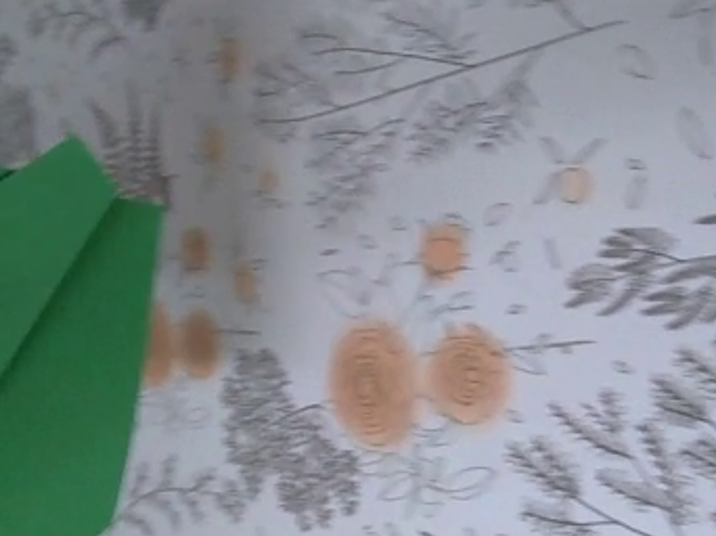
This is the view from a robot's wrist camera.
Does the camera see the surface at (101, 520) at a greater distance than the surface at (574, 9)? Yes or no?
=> yes
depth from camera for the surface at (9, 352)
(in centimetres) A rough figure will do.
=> about 23 cm
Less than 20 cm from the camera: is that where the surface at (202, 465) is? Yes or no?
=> no
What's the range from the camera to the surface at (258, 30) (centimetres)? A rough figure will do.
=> about 31 cm
